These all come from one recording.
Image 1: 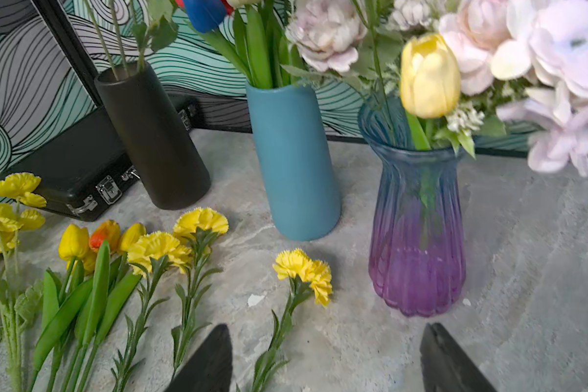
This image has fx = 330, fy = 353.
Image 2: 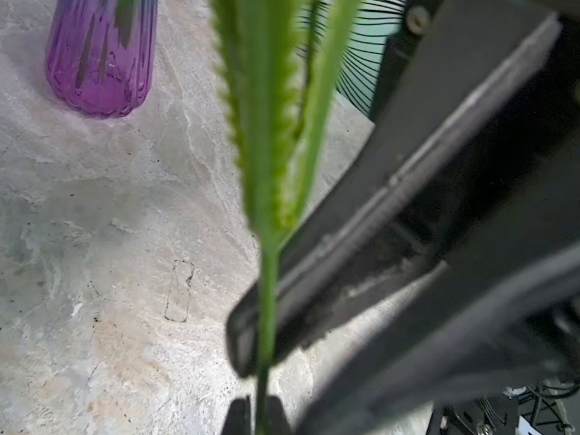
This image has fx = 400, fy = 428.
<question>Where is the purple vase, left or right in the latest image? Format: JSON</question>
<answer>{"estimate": "left"}</answer>
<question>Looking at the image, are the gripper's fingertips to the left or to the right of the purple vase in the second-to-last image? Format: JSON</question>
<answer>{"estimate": "left"}</answer>
